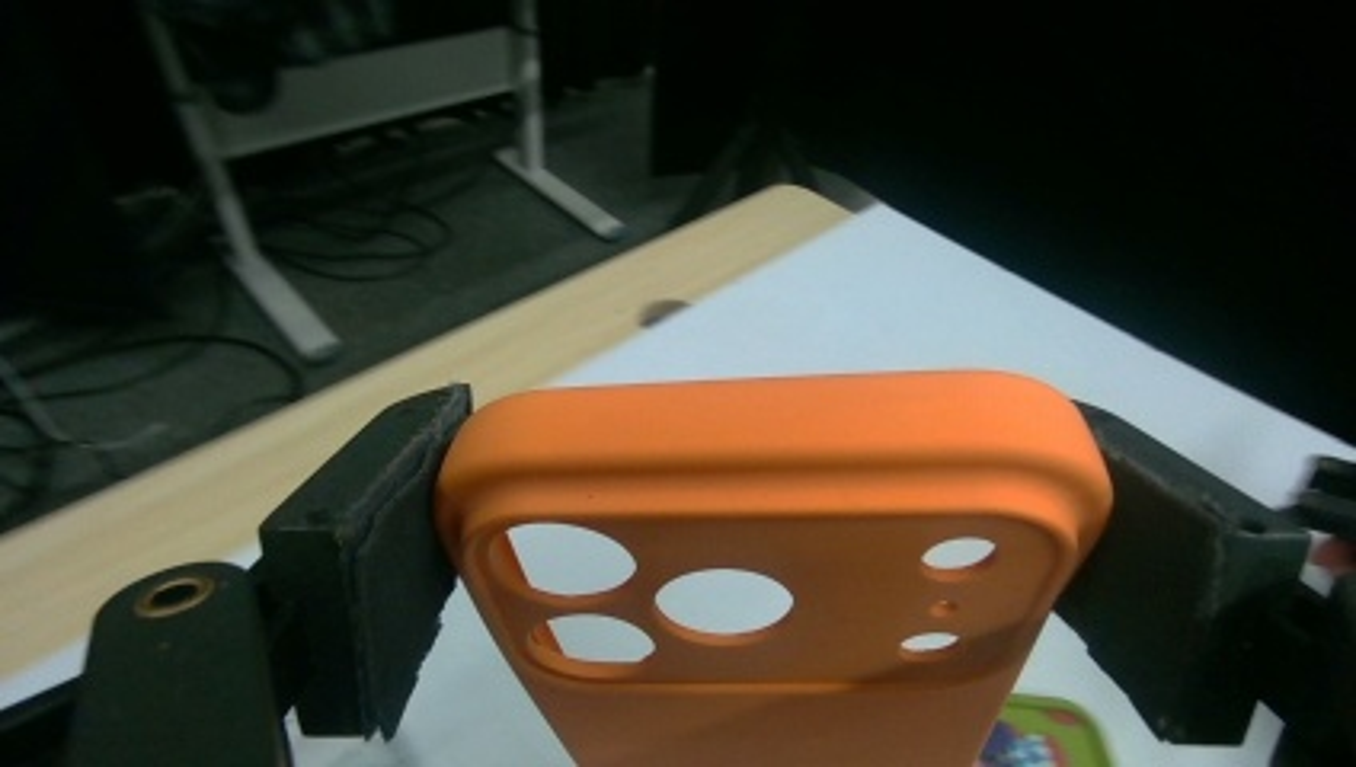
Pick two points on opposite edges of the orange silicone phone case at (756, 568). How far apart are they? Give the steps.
True size ≈ 6.8 cm
Opposite edges: (458, 568), (1072, 568)
Size in the image = 1072 - 458 = 614 px
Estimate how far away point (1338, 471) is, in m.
0.338
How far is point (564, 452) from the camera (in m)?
0.072
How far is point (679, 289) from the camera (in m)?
0.549
